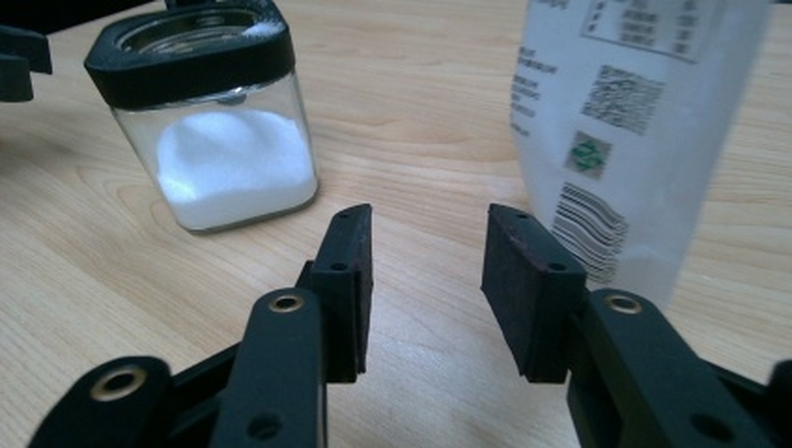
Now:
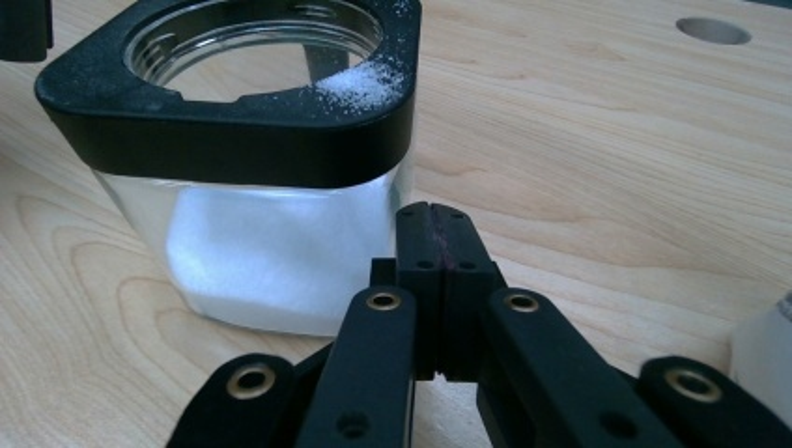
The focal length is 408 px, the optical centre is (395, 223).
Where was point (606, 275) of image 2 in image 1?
[476, 167]
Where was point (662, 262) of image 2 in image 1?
[516, 157]
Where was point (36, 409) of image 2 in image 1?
[107, 263]
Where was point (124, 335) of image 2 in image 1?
[156, 226]
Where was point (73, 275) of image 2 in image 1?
[120, 202]
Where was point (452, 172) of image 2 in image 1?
[378, 124]
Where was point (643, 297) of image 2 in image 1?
[498, 176]
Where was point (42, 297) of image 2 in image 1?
[101, 214]
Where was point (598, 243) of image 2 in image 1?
[474, 151]
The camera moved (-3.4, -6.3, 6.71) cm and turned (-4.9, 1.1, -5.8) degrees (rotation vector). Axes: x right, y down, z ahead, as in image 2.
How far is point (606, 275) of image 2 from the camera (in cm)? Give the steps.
In image 1: (476, 167)
Lens distortion: small
Without the rotation = (476, 167) rotated by (4.9, -1.1, 5.8) degrees = (476, 140)
Shift in y = 140 - 275 = -135 px
Pixels from centre = 140 - 223 = -83 px
Depth = (focal length * move down - pixels from centre * move ahead) / shift = (408 * (-6.3) - (-83) * 6.71) / (-135) = (-2570.4 - (-556.93)) / (-135) = -2013.47 / (-135) = 14.9 cm
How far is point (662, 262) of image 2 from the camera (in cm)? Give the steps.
In image 1: (516, 157)
Lens distortion: small
Without the rotation = (516, 157) rotated by (4.9, -1.1, 5.8) degrees = (517, 134)
Shift in x = 517 - 662 = -145 px
Pixels from centre = 517 - 395 = 122 px
Depth = (focal length * move right - pixels from centre * move ahead) / shift = (408 * (-3.4) - 122 * 6.71) / (-145) = (-1387.2 - 818.62) / (-145) = -2205.82 / (-145) = 15.2 cm
